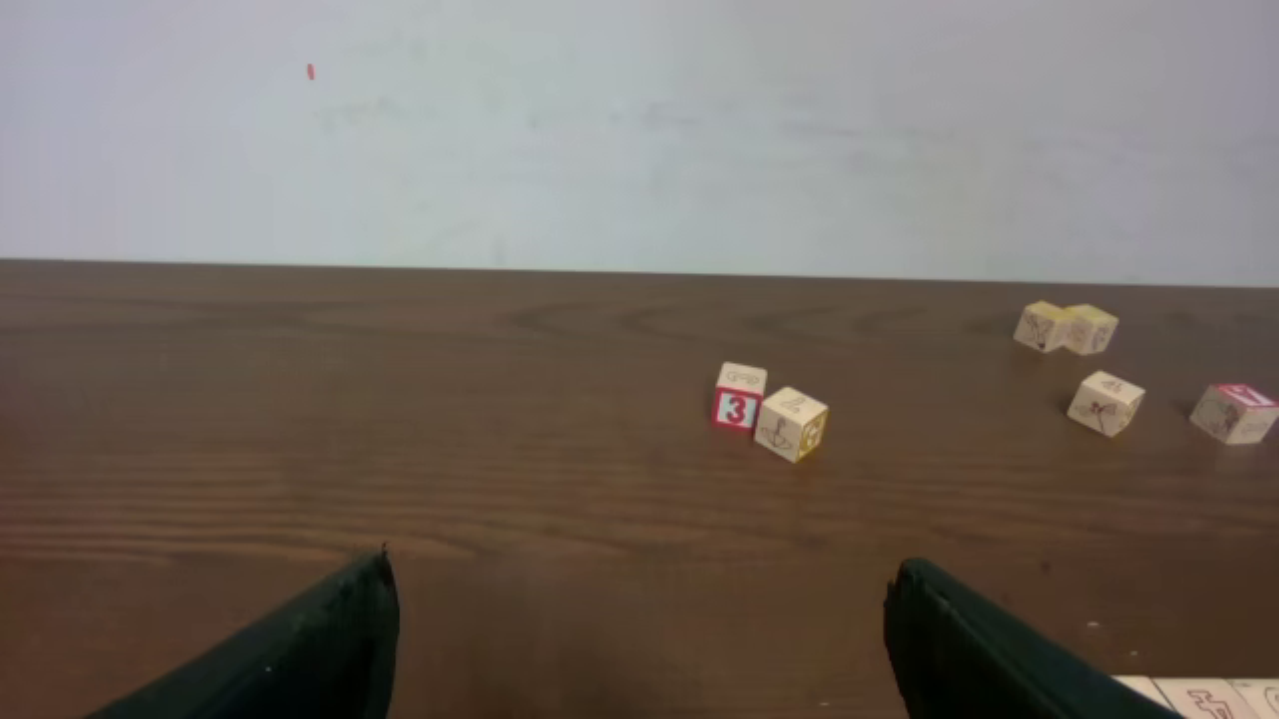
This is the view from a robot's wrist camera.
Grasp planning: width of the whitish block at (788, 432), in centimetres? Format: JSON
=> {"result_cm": 3.9}
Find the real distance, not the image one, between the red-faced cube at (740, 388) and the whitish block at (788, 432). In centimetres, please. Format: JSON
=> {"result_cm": 4.0}
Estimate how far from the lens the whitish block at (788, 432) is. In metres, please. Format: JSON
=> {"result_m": 0.383}
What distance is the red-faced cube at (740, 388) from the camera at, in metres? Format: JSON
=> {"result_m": 0.401}
